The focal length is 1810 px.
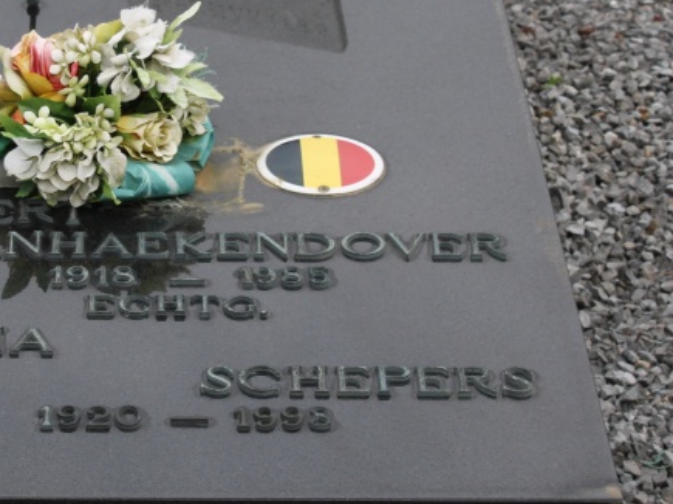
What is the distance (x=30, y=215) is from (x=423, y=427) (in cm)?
74

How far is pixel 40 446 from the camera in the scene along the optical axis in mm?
2399

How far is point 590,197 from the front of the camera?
4165mm

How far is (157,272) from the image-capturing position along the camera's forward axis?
8.90 ft

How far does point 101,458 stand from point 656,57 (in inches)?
105

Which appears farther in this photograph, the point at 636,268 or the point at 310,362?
the point at 636,268

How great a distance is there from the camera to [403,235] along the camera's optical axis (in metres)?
2.83

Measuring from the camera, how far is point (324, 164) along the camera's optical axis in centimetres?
297

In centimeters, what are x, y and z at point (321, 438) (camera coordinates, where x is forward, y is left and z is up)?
(246, 2, -25)

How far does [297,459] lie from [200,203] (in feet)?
1.93

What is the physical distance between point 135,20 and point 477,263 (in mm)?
653

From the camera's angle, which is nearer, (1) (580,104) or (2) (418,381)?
(2) (418,381)

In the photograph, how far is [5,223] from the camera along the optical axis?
2.79 metres

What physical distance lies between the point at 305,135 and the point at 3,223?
0.56 m

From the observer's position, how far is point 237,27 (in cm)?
340

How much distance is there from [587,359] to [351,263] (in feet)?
1.24

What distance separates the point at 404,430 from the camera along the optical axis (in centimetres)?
248

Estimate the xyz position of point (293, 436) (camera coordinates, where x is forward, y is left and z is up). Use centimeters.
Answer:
(245, 6, -25)

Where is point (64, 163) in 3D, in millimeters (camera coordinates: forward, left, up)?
(2705, 409, 133)

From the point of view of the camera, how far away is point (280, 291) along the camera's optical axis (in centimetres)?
270
